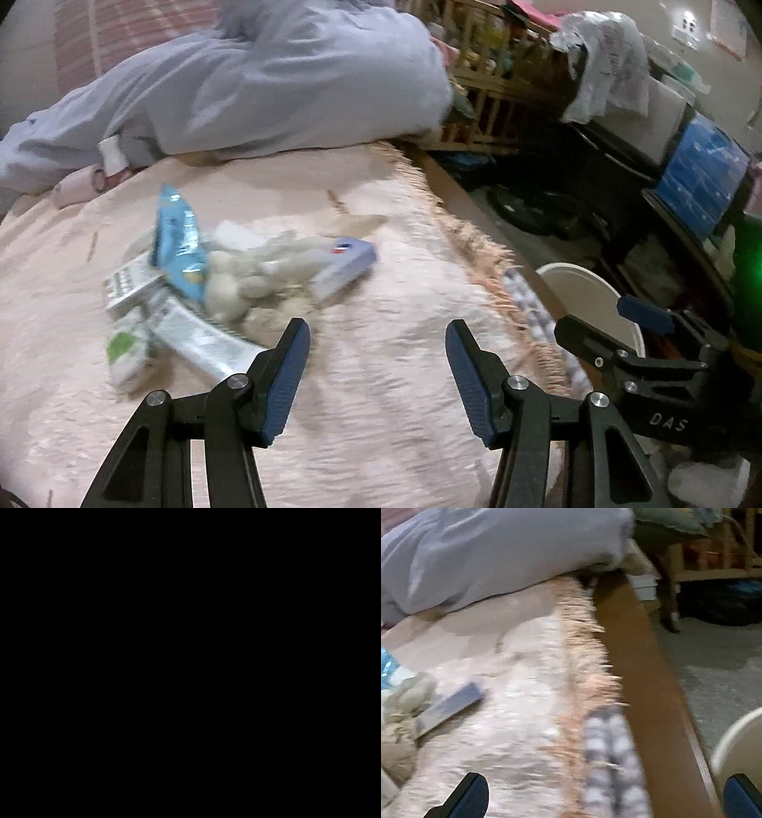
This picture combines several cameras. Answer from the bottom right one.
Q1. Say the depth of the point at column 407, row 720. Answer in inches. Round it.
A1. 10

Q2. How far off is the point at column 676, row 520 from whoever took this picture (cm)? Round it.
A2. 45

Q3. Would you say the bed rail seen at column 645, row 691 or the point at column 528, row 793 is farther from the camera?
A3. bed rail seen at column 645, row 691

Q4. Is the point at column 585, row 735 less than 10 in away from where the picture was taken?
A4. yes

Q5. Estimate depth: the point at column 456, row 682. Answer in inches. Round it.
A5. 14

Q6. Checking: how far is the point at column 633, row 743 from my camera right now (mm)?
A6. 209

